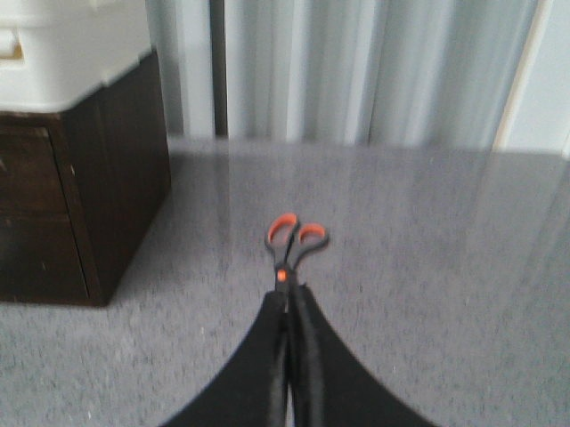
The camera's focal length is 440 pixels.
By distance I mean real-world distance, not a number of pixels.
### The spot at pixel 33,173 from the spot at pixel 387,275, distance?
Roughly 37.3 centimeters.

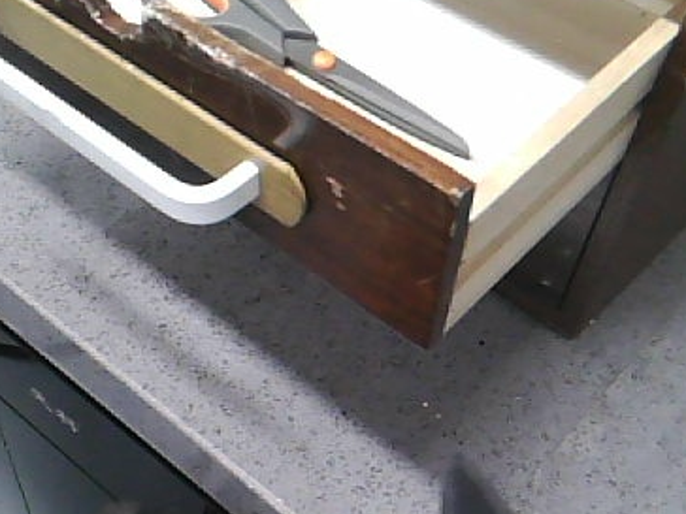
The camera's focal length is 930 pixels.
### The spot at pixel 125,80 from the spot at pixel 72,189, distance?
Roughly 19.0 centimeters.

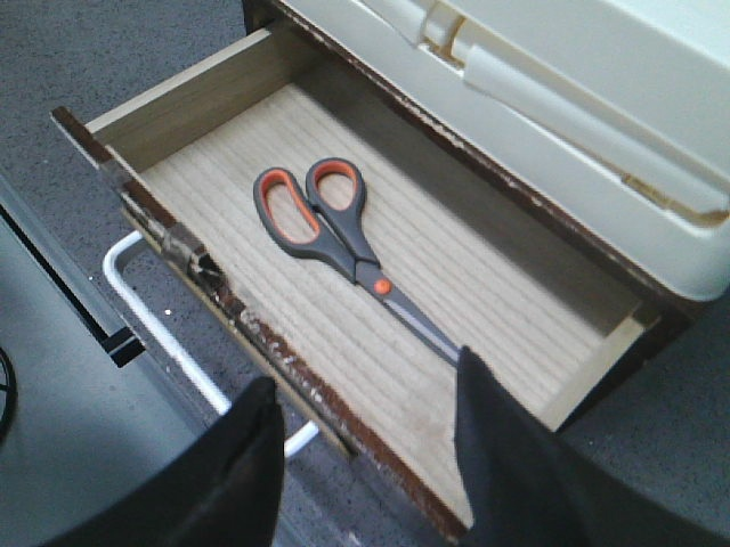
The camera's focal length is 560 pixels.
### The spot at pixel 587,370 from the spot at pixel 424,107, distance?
Roughly 16.5 centimeters.

